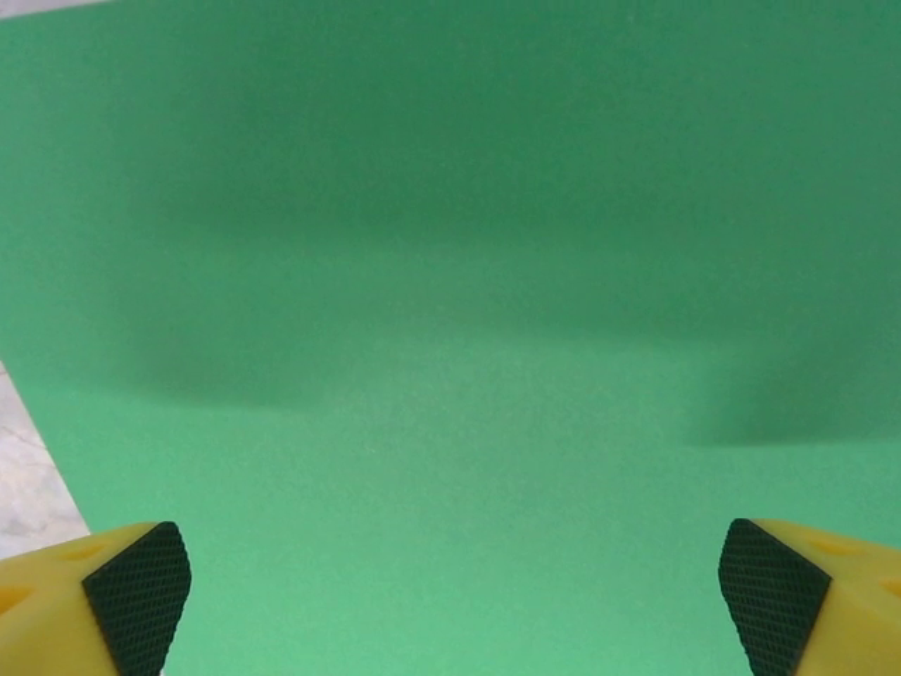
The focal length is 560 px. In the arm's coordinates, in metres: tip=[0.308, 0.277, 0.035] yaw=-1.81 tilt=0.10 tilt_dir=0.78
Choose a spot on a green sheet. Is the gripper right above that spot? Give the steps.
Green sheet: pixel (451, 282)
Spot straight below the gripper: (461, 465)
Offset right in the picture ≈ -0.001 m
Offset up in the picture ≈ 0.040 m
Picture right, in the arm's axes = (cos(yaw), sin(yaw)) = (cos(-1.81), sin(-1.81)) = (-0.237, -0.972)
Picture up, in the arm's axes = (-sin(yaw), cos(yaw)) = (0.972, -0.237)
Move = offset right · picture right + offset up · picture up = -0.001 · (-0.237, -0.972) + 0.040 · (0.972, -0.237) = (0.039, -0.009) m
Goal = tip + move = (0.308, 0.277) + (0.039, -0.009) = (0.347, 0.268) m
Distance to move = √(0.039² + (-0.009)²) = 0.040 m
Lined up (within 0.02 m)? 0.040 ≥ 0.02, so no
